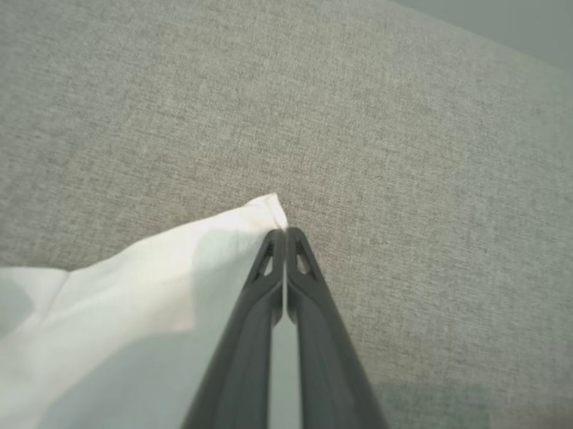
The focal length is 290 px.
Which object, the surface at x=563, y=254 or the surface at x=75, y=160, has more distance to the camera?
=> the surface at x=563, y=254
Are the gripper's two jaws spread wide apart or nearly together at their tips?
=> Nearly together
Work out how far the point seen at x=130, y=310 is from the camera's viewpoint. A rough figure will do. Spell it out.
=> nine centimetres
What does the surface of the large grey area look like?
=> It has a fine, speckled weave like fabric.
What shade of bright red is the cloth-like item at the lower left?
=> It isn't red; the cloth-like item at the lower left is white.
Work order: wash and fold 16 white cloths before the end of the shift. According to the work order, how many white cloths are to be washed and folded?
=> The work order calls for 16 white cloths.
